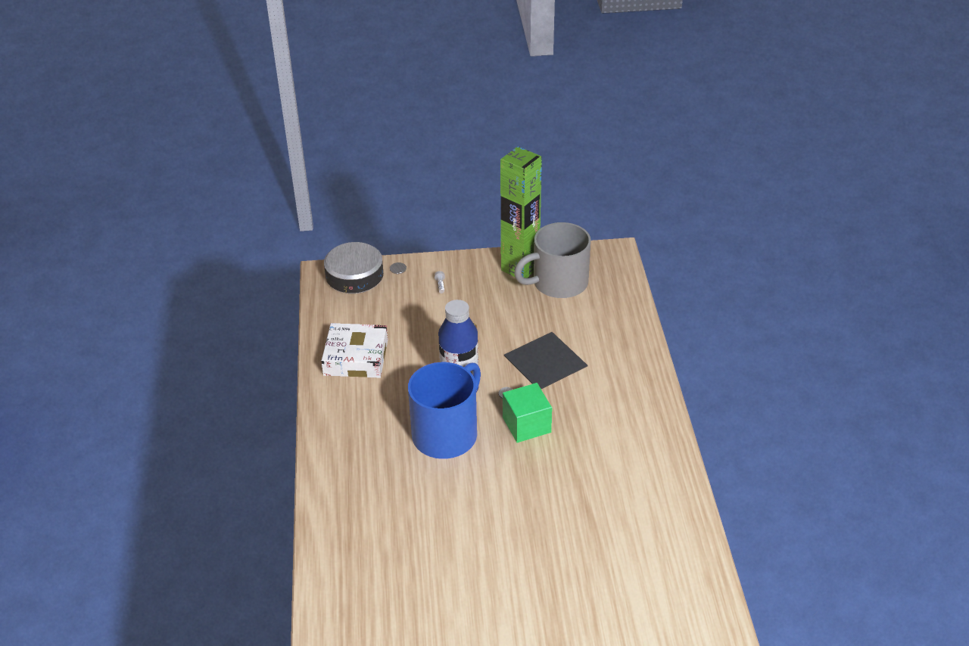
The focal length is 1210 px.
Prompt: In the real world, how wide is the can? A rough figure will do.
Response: Probably around 8 centimeters.

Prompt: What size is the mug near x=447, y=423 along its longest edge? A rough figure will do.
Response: It comes to about 12 centimeters.

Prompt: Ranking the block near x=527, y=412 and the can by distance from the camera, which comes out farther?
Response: The can is the more distant one.

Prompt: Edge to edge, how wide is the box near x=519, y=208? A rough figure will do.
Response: I'd put it at 6 centimeters.

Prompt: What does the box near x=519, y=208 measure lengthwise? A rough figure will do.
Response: 16 centimeters, roughly.

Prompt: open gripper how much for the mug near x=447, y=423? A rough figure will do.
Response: 8 centimeters, roughly.

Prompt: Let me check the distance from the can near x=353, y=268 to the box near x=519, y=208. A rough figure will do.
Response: They're about 26 centimeters apart.

